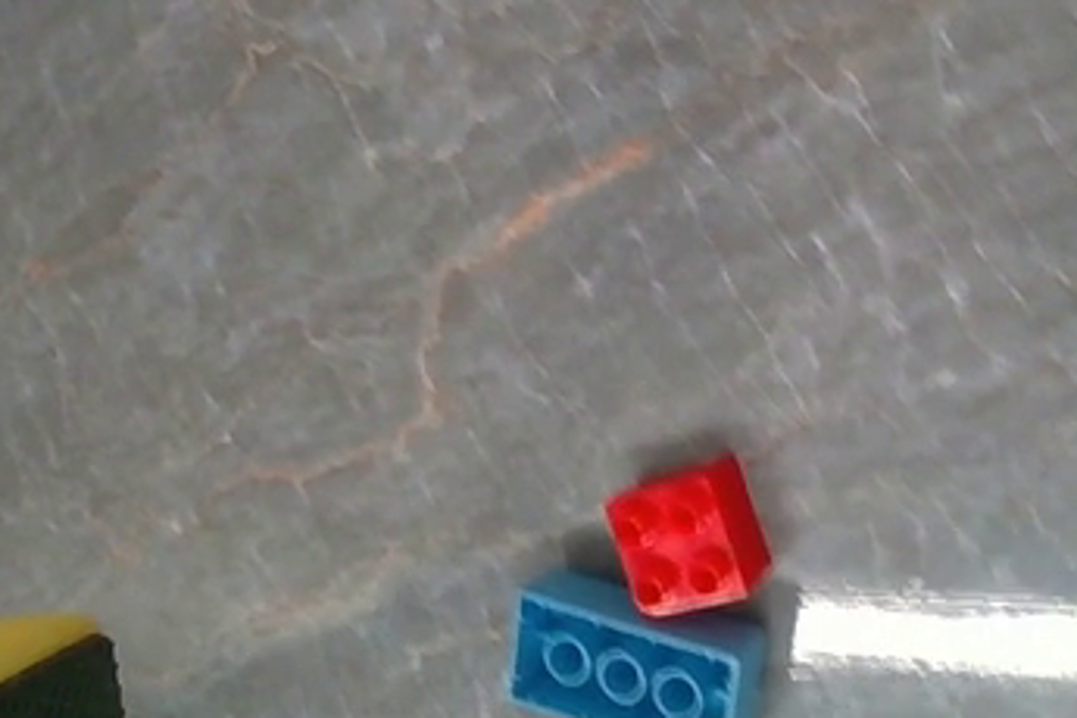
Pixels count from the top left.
- camera range to the blue lego @ 672,688: 313 mm.
- the red lego @ 685,532 grip opening: 36 mm.
- estimated depth of the red lego @ 685,532: 304 mm.
